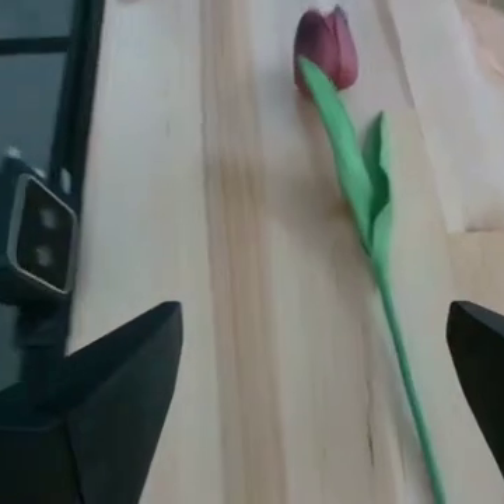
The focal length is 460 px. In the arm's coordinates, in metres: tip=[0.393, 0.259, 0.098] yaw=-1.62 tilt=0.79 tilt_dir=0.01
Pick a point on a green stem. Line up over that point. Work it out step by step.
Green stem: at (384, 282)
Spot straight below the gripper: (322, 386)
Error right in the image ≈ 0.032 m
Error up in the image ≈ 0.048 m
Image right, in the arm's axes = (cos(yaw), sin(yaw)) = (cos(-1.62), sin(-1.62)) = (-0.049, -0.999)
Image up, in the arm's axes = (-sin(yaw), cos(yaw)) = (0.999, -0.049)
Move = error right × image right + error up × image up = 0.032 × (-0.049, -0.999) + 0.048 × (0.999, -0.049) = (0.046, -0.034) m
New position = tip + move = (0.393, 0.259) + (0.046, -0.034) = (0.439, 0.225) m
Distance to move = √(0.046² + (-0.034)²) = 0.057 m
Lined up before the move (within 0.02 m)? 0.057 ≥ 0.02, so no
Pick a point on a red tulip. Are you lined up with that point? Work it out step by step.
Red tulip: at (324, 42)
Spot straight below the gripper: (322, 386)
Error right in the image ≈ 0.007 m
Error up in the image ≈ 0.167 m
Image right, in the arm's axes = (cos(yaw), sin(yaw)) = (cos(-1.62), sin(-1.62)) = (-0.049, -0.999)
Image up, in the arm's axes = (-sin(yaw), cos(yaw)) = (0.999, -0.049)
Move = error right × image right + error up × image up = 0.007 × (-0.049, -0.999) + 0.167 × (0.999, -0.049) = (0.166, -0.015) m
New position = tip + move = (0.393, 0.259) + (0.166, -0.015) = (0.559, 0.244) m
Distance to move = √(0.166² + (-0.015)²) = 0.167 m
Lined up (within 0.02 m)? 0.167 ≥ 0.02, so no
